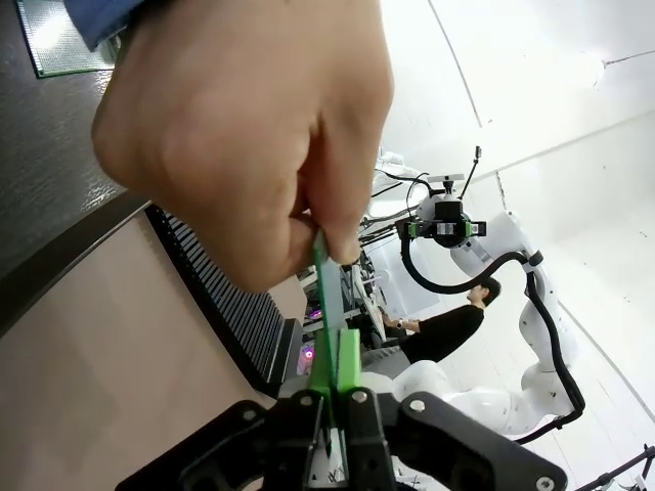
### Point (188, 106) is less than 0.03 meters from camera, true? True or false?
false

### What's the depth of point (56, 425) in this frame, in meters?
Maybe 0.197 meters.

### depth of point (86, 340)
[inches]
Around 10.4 inches.

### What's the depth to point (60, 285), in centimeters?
It's 25.5 centimeters away.

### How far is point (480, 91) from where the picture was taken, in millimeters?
3700 millimeters.

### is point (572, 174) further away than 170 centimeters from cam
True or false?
true

